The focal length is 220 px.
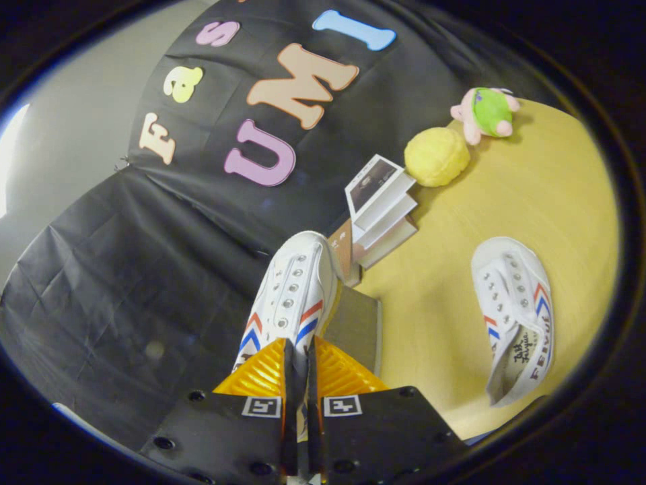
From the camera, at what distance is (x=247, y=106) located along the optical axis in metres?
0.759

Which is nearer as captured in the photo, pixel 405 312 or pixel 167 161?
pixel 405 312

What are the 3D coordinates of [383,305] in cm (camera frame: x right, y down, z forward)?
(12.1, 14.1, 40.9)

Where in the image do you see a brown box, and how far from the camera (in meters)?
(357,323), 0.339 meters

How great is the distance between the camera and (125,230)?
83.7cm

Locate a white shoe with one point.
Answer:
[293, 289]

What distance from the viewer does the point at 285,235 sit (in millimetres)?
1247

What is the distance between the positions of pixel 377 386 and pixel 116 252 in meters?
1.235

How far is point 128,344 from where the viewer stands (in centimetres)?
52.2

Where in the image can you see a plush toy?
(487, 113)

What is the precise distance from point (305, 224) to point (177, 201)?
0.832 m

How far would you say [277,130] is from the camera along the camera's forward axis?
2.740 feet

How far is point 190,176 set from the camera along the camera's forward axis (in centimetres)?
109.2

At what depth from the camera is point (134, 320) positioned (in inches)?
24.19

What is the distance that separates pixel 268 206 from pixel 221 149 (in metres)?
0.436

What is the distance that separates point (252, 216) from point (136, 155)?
1.059 m

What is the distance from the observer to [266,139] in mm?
875

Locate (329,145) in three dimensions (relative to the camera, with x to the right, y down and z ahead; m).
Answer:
(0.035, -0.467, 0.851)

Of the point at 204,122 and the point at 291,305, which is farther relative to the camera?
the point at 204,122

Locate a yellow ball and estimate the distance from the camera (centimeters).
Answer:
(437, 157), 38.5 centimeters

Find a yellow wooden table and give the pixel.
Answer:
(539, 202)
